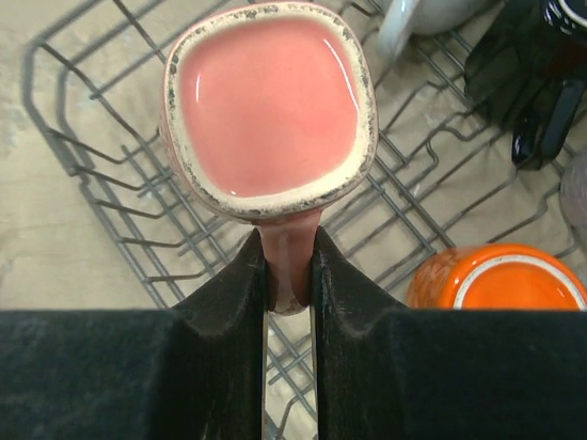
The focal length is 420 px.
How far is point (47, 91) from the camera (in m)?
0.384
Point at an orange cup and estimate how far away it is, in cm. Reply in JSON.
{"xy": [491, 275], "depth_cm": 22.2}
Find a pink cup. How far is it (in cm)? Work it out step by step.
Position in the image: (270, 125)
Edges: (199, 201), (372, 80)
Apparent size = sqrt((372 - 199)^2 + (201 - 80)^2) = 211 px
Physical size ≈ 4.4 cm
Depth = focal length * physical size / apparent size = 420 * 4.4 / 211 = 8.8 cm
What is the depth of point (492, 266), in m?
0.222
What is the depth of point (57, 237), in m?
0.356
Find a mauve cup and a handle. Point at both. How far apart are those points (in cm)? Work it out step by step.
Mauve cup: pixel (284, 216), depth ≈ 9.3 cm
Handle: pixel (398, 22), depth ≈ 27.9 cm
Difference in the image plane ≈ 13.8 cm
Depth difference = 27.9 - 9.3 = 18.6 cm
Distance = sqrt(difference in the image plane^2 + depth difference^2) = sqrt(13.8^2 + 18.6^2) = 23.2 cm
